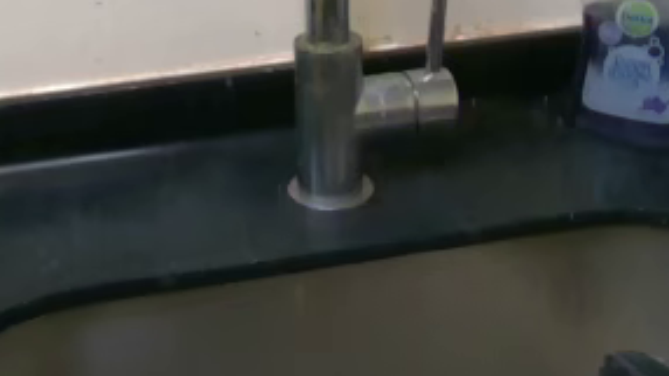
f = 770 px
Distance from camera to the spot at pixel (480, 155) minus distance to the spot at pixel (487, 358): what is it?
(A) 11.8 cm (B) 6.8 cm
(A)
Now find how far the spot at pixel (185, 279) is from the spot at pixel (487, 358).
(A) 3.4 cm (B) 7.1 cm (C) 14.8 cm
(C)
Is the spot at pixel (583, 283) less than 69 cm out from the lens?
(A) No (B) Yes
(B)
How long would a straight line from the spot at pixel (480, 155) to the spot at pixel (536, 365) be?
(A) 24.3 cm (B) 15.6 cm
(B)
Report the depth value at the spot at pixel (185, 279).
(A) 38.8 cm (B) 58.7 cm
(A)
Camera-to-spot at pixel (162, 248) range?
(A) 76.9 cm (B) 40.5 cm
(B)
How far off is the spot at pixel (408, 295) from whoever took this picture?
(A) 23.0 cm (B) 40.0 cm
(B)
Please tell me the depth of the spot at pixel (536, 365) as seen from the camera.
(A) 37.6 cm (B) 72.2 cm
(A)
